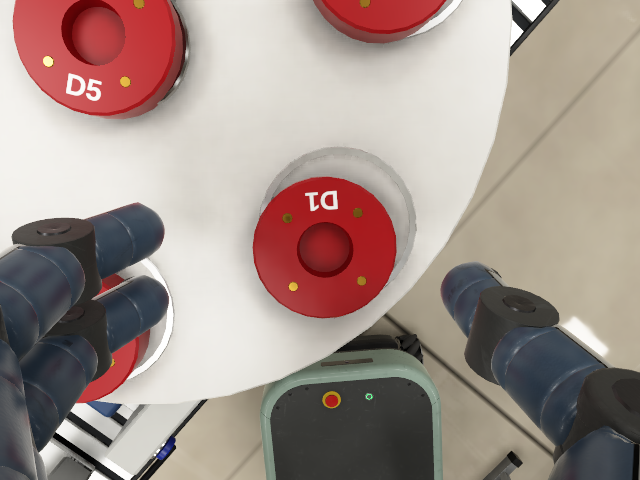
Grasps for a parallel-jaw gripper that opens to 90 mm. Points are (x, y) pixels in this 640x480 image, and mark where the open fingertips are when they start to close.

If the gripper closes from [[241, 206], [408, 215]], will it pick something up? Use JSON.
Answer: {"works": true}

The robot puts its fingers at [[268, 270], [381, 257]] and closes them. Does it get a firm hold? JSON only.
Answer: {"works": false, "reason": "too_narrow"}

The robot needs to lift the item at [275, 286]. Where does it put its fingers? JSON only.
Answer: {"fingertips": [[231, 266], [417, 222]]}

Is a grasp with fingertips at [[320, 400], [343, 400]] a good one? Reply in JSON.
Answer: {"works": true}

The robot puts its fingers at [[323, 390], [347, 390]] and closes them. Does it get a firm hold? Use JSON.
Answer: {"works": false, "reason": "misses"}

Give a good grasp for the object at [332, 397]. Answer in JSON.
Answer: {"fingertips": [[320, 401], [342, 399]]}

